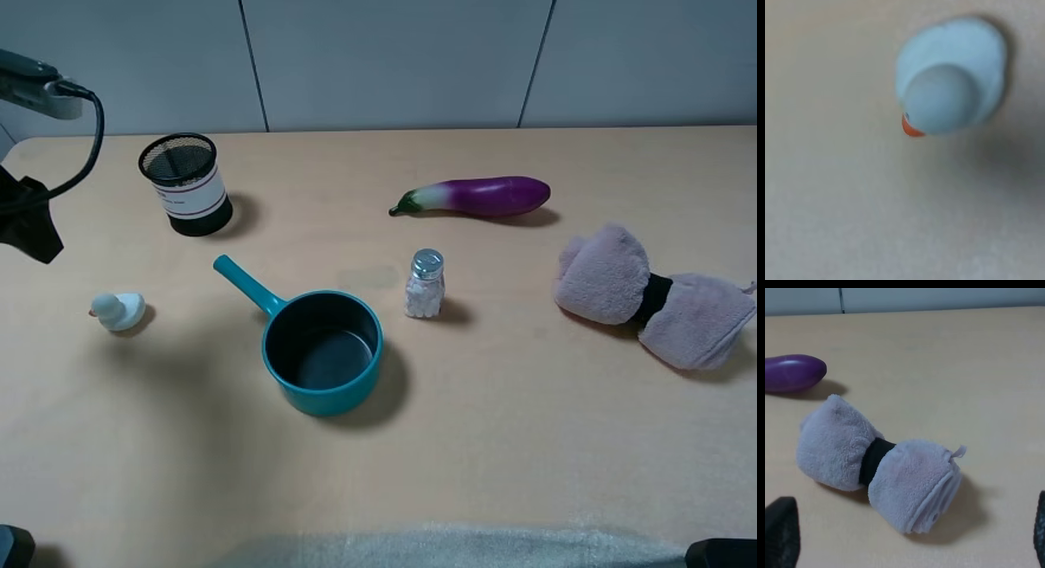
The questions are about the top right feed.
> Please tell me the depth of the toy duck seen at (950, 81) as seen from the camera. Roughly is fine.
The toy duck seen at (950, 81) sits about 9 inches away.
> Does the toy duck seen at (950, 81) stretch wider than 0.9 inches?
Yes.
